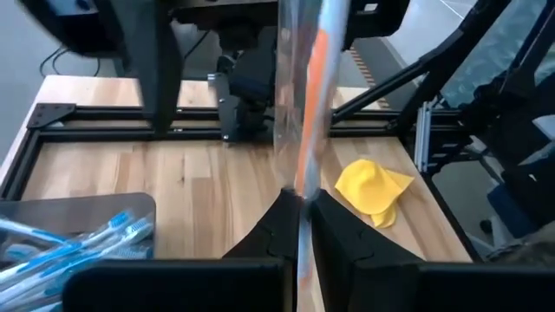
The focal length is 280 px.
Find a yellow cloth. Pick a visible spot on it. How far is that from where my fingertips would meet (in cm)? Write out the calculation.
Where the fingertips would meet: at (305, 207), depth ≈ 11.0 cm
Yellow cloth: at (370, 185), depth ≈ 53.0 cm
Ahead = object depth − fingertip depth = 53.0 − 11.0 = 42.0 cm
Right of the fingertips ≈ 16.3 cm
Down from the fingertips ≈ 3.3 cm
Total distance = √(ahead² + right² + down²) = √(42.0² + 16.3² + 3.3²) = 45.2 cm
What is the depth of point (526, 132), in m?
1.411
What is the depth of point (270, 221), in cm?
7.8
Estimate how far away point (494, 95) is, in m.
0.685
